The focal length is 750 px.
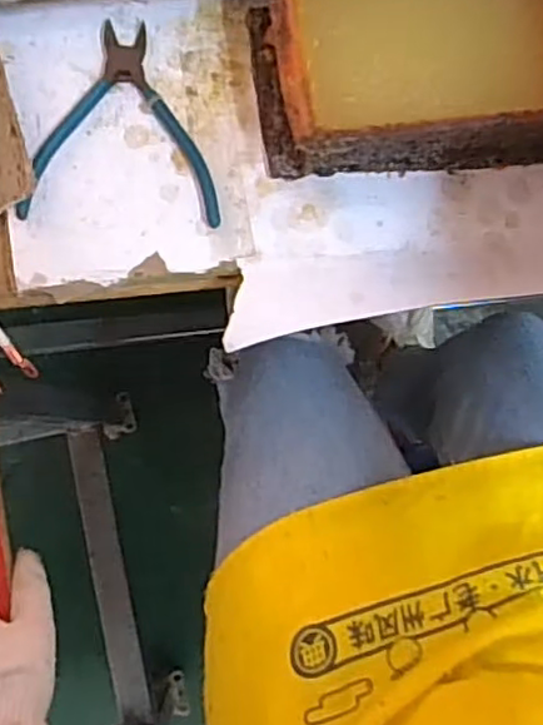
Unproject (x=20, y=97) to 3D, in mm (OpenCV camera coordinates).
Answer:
(-166, -176, 502)

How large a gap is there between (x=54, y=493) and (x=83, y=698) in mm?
331

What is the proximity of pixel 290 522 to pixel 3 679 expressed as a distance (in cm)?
20.7

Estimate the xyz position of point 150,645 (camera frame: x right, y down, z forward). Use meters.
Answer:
(-0.184, 0.434, 1.201)

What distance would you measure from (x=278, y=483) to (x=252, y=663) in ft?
0.39

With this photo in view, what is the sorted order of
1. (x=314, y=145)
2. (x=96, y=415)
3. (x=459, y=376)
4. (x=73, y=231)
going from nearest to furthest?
(x=314, y=145) → (x=73, y=231) → (x=459, y=376) → (x=96, y=415)

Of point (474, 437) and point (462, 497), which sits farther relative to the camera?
point (474, 437)

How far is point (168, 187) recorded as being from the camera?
1.638 ft

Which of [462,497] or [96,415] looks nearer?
[462,497]

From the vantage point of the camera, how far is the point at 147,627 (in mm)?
1206

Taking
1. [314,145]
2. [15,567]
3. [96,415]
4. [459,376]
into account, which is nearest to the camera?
[314,145]

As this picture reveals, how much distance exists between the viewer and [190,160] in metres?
0.49

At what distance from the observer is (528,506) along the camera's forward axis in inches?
20.56

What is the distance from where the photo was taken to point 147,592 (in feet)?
4.00

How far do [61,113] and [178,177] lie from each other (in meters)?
0.09

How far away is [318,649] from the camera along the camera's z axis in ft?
1.58

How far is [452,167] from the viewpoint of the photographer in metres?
0.50

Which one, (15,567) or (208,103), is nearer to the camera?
(208,103)

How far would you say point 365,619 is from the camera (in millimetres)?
495

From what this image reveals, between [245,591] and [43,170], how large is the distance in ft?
1.01

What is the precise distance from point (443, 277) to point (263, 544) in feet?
0.71

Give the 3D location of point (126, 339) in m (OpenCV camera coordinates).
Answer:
(-0.230, -0.037, 1.223)

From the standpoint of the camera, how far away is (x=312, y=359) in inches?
23.61
